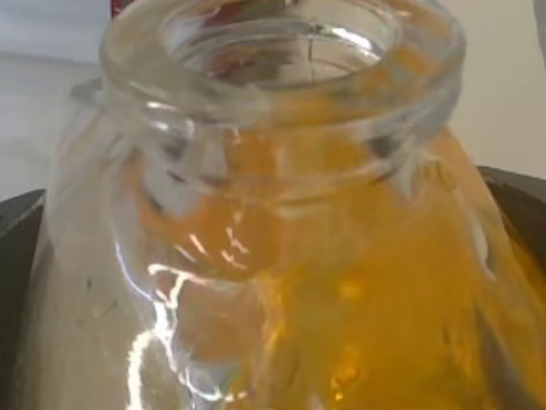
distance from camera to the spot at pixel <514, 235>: 0.08 meters.
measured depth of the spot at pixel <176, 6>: 0.09 meters.
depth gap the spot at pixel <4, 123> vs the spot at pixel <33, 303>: 0.24 meters.
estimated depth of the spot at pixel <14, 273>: 0.07 meters.
